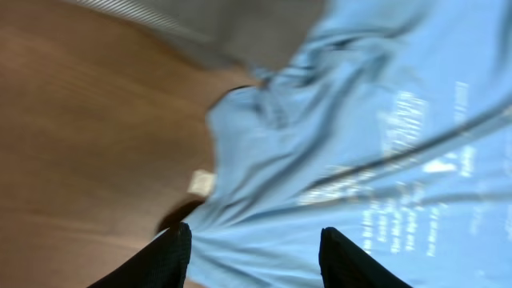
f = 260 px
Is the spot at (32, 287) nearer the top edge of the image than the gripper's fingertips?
No.
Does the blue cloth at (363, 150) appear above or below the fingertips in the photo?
Above.
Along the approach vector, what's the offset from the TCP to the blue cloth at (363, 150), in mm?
198 mm.
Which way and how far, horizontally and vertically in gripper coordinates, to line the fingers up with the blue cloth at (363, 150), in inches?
Right: 4.9 in, then down: 2.7 in.
